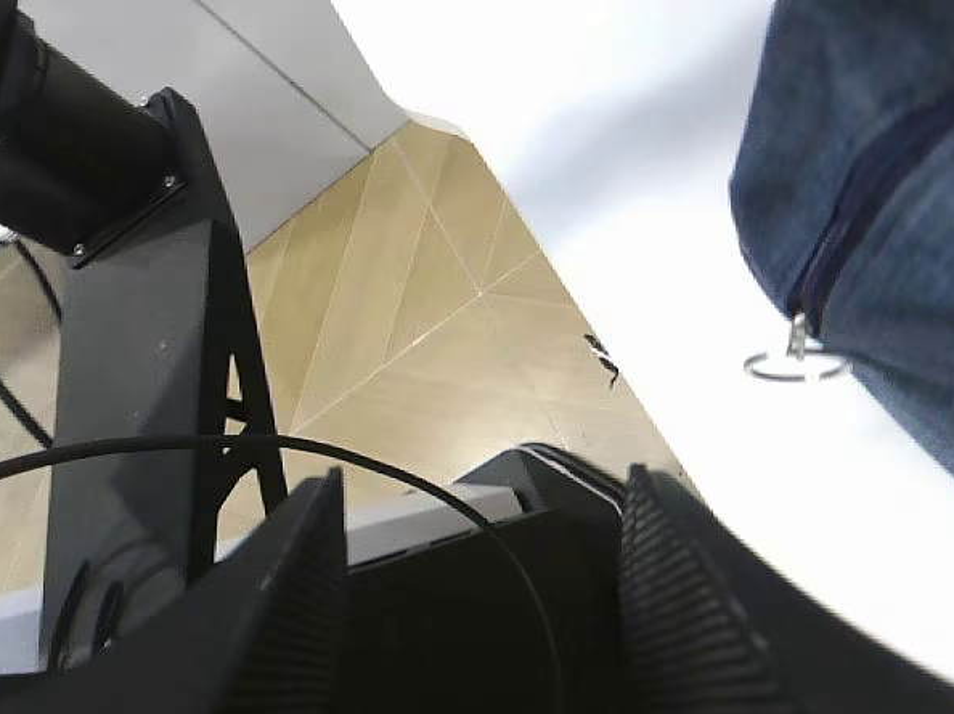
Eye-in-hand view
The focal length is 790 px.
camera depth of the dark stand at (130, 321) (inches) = 18.9
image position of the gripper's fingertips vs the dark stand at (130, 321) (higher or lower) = lower
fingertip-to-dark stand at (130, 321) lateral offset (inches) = left by 8.1
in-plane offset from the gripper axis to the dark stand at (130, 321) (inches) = left by 8.1, down by 4.2
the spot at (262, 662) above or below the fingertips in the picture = below
